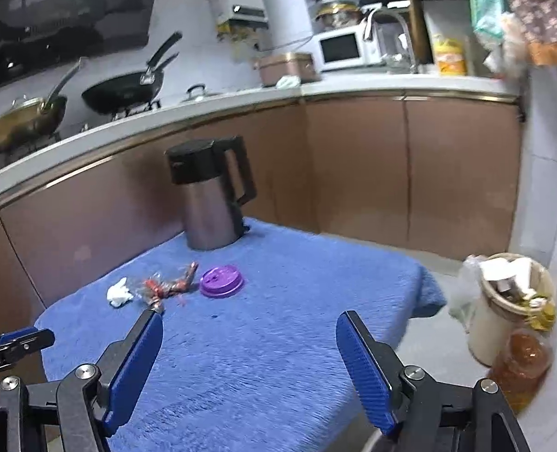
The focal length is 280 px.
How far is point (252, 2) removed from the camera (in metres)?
1.33

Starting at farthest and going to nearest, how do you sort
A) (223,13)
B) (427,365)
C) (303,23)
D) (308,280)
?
(303,23)
(223,13)
(427,365)
(308,280)

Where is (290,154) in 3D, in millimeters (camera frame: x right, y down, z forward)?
(51, -291, 1138)

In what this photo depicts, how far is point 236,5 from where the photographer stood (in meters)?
1.25

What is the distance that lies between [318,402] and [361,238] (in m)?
1.07

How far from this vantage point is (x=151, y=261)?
62.4 centimetres

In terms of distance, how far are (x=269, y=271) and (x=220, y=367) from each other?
225 mm

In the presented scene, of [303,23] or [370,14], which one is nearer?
[370,14]

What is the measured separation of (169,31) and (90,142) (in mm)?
1027

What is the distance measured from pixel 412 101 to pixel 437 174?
0.28 m

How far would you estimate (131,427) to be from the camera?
0.24 meters

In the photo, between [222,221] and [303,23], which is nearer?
[222,221]

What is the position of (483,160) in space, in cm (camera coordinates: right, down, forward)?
(72.4, -23.7, 79.0)

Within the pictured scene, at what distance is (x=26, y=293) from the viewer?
0.44m

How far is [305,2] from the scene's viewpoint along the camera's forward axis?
1349 mm

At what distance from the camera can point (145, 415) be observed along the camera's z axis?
25.8cm

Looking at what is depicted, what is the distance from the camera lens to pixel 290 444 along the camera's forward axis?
221 millimetres

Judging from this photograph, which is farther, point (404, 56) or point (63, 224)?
point (404, 56)

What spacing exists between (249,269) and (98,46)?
114.2 centimetres

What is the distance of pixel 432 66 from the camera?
3.727 ft

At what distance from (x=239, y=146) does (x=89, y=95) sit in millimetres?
621

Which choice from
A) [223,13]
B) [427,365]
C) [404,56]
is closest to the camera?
[427,365]

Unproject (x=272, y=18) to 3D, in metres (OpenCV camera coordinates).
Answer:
(-0.001, -1.371, 1.512)
